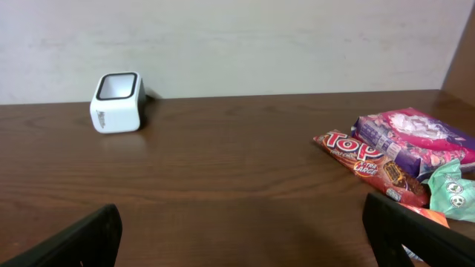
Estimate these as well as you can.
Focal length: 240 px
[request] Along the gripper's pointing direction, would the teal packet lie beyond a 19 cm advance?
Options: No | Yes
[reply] No
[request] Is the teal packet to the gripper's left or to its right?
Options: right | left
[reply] right
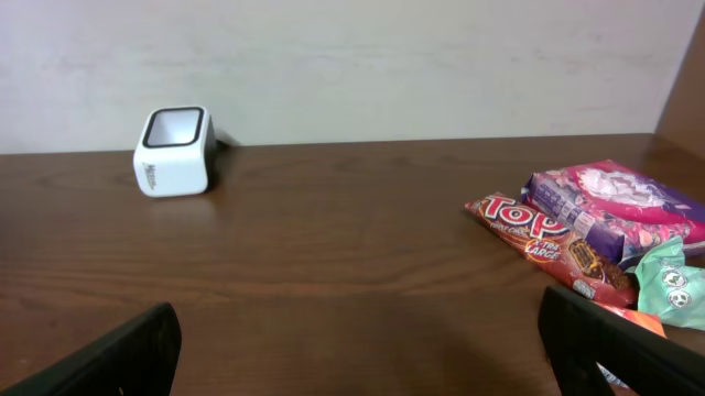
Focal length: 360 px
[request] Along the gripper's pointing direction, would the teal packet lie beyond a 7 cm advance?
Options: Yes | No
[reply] Yes
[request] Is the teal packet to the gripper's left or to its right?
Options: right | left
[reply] right
